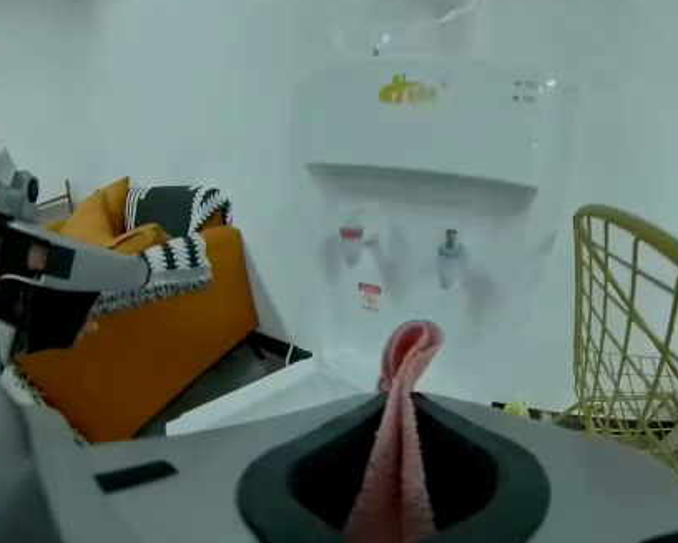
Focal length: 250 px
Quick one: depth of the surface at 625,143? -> 0.231 m
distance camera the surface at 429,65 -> 0.172 m
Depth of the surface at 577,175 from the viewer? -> 0.302 m
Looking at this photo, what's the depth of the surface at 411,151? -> 0.211 m
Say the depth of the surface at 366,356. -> 0.393 m
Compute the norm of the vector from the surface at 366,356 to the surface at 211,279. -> 0.536 m
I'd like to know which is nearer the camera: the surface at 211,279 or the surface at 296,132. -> The surface at 296,132
